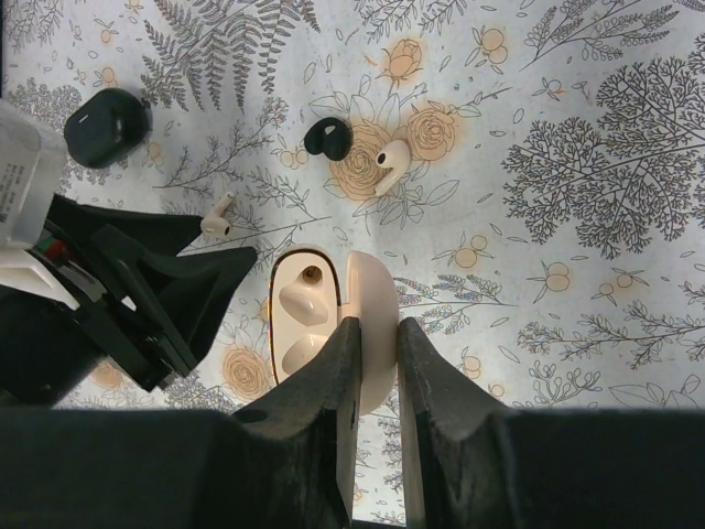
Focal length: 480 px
the spot at pixel (302, 400) observed depth	0.083 m
the spot at pixel (566, 22) observed depth	0.206 m
the spot at pixel (302, 184) observed depth	0.284 m
the spot at pixel (207, 176) observed depth	0.314 m
the spot at pixel (93, 396) observed depth	0.423 m
the spot at pixel (514, 190) observed depth	0.232 m
d(the spot at pixel (207, 176), the spot at pixel (514, 190))	0.193 m
